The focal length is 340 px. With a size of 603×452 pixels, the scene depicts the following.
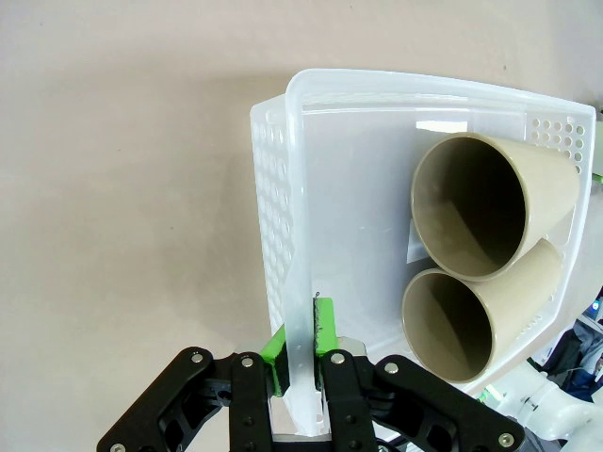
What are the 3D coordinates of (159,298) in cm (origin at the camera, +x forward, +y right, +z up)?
(19.8, -8.8, -4.2)

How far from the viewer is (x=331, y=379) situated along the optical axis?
0.319 feet

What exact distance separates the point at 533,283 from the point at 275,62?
22.8 centimetres

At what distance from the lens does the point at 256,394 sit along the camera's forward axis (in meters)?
0.090

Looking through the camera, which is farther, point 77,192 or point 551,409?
point 551,409

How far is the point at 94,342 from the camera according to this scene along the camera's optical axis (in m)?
0.189

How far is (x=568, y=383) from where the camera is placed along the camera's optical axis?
1894 mm

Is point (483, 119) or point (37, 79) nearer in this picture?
point (37, 79)

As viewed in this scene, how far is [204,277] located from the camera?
204 millimetres

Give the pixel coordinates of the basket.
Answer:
(274, 188)

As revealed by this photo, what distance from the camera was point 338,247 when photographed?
8.76 inches

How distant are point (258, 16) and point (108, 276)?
174 millimetres

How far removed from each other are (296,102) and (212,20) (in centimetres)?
10.3

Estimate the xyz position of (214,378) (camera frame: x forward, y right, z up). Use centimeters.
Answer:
(10.2, -2.8, -4.8)

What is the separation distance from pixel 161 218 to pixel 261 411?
0.439 feet

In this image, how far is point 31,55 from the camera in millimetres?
125

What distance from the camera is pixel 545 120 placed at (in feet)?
0.780

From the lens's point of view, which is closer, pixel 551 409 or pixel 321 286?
pixel 321 286
